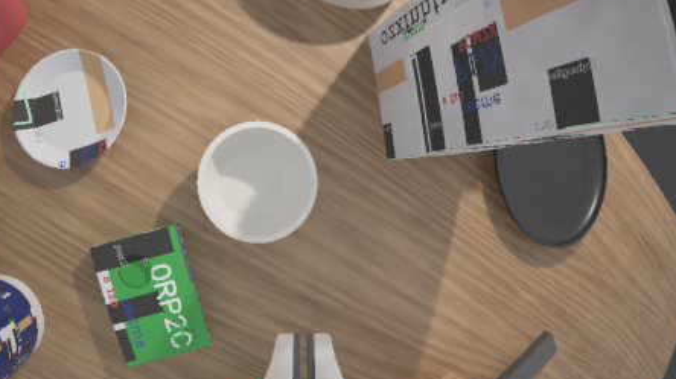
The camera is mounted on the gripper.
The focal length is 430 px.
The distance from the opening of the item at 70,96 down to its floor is 1.0 cm.
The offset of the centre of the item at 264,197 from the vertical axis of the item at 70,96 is 13.1 cm.
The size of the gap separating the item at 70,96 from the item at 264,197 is 5.7 cm.
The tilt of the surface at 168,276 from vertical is 90 degrees.
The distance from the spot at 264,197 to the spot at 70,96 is 14.8 cm.
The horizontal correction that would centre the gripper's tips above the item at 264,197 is 5.0 cm.
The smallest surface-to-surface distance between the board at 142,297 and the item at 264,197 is 2.0 cm.
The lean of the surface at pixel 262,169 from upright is 90 degrees.
